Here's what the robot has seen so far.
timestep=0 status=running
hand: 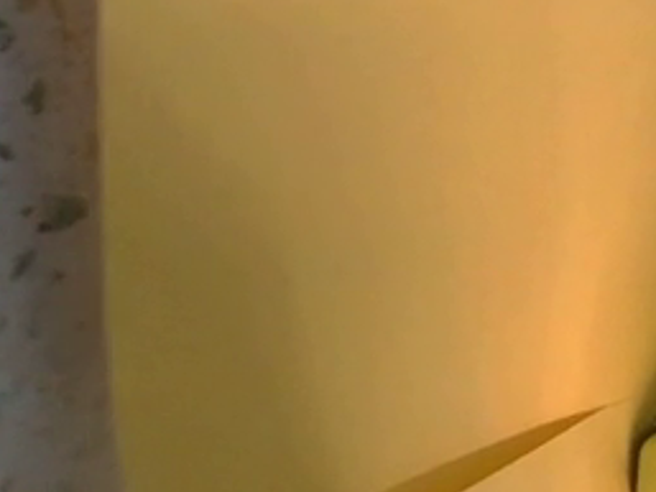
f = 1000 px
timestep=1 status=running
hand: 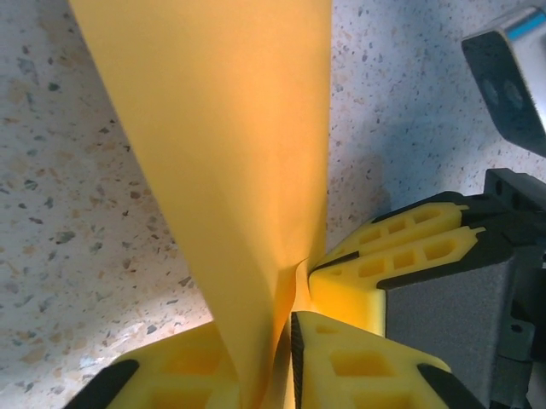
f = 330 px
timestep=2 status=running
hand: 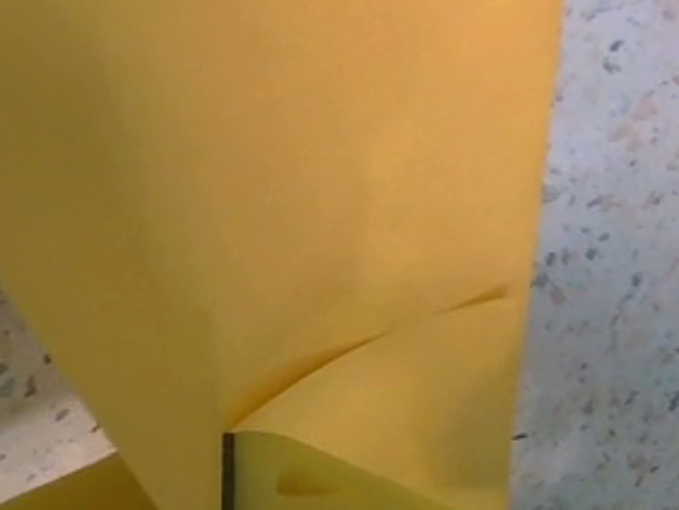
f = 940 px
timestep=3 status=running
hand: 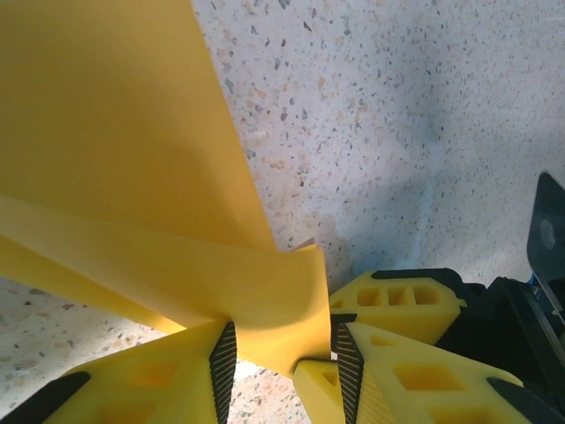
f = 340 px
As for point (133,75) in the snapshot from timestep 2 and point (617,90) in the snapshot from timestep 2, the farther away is point (617,90) in the snapshot from timestep 2.
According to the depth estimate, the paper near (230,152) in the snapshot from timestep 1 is 0.094 m from the camera.
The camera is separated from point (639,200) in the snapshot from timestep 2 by 0.149 m.
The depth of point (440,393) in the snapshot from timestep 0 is 0.113 m.
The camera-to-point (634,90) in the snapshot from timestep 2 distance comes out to 0.137 m.
